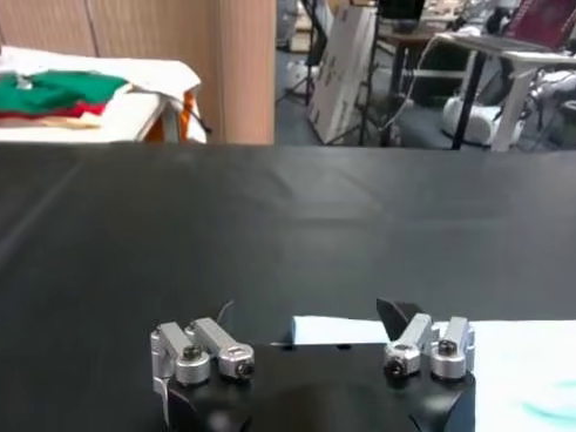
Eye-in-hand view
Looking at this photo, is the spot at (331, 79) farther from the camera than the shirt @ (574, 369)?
yes
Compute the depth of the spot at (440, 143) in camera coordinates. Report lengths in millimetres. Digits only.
2859
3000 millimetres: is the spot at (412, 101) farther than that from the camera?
yes
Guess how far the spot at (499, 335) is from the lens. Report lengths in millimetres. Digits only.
273
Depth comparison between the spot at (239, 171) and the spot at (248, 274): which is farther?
spot at (239, 171)
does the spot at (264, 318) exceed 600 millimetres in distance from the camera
no
